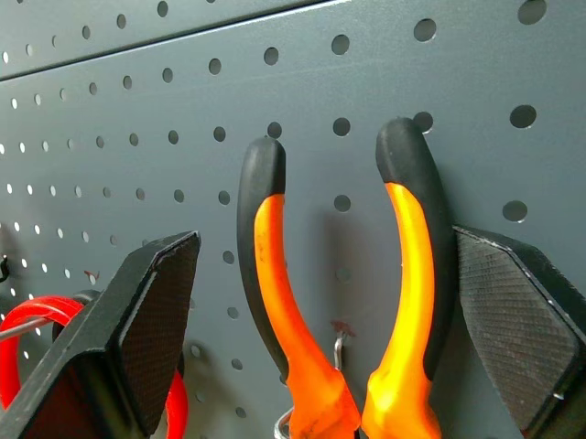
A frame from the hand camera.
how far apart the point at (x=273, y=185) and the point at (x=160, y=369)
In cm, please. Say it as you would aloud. five centimetres
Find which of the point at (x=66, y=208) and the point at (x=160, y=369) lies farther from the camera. the point at (x=66, y=208)
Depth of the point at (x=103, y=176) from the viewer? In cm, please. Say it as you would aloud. nineteen centimetres
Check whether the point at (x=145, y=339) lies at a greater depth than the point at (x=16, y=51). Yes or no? no
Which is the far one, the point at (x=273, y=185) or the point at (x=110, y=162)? the point at (x=110, y=162)
